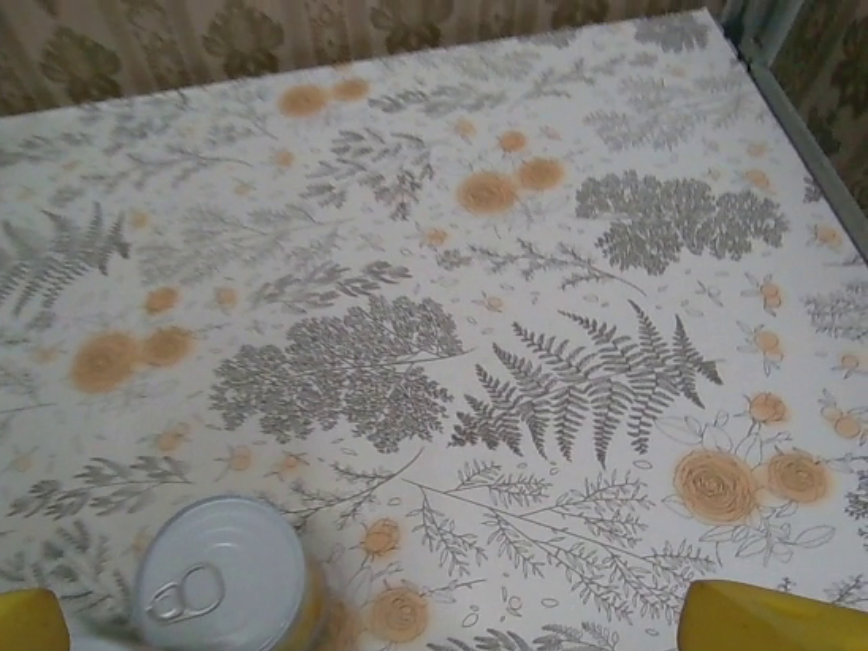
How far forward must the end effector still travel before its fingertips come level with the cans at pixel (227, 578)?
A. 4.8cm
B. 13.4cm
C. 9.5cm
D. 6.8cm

B

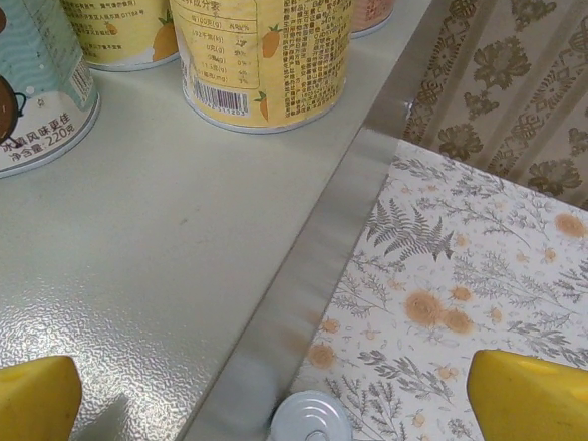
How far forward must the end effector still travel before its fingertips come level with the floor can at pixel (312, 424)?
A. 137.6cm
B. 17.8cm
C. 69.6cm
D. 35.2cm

B

